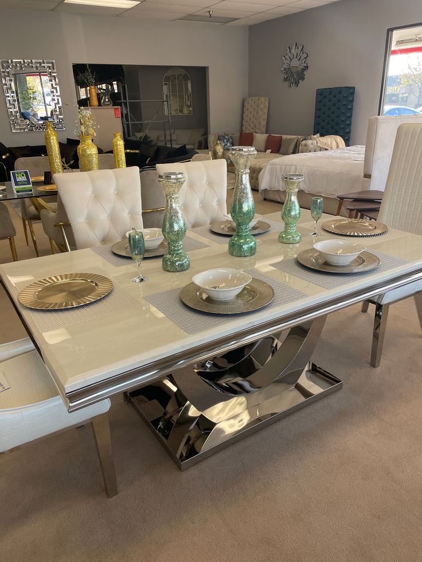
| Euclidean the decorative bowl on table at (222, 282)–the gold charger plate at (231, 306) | 0.14 meters |
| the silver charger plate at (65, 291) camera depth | 2.06 meters |
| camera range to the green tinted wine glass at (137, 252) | 2.09 meters |
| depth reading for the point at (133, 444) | 2.42 meters |
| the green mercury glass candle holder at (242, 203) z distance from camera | 2.25 meters |
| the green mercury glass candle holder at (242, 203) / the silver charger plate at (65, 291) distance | 0.75 meters |
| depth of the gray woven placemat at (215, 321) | 1.84 meters |
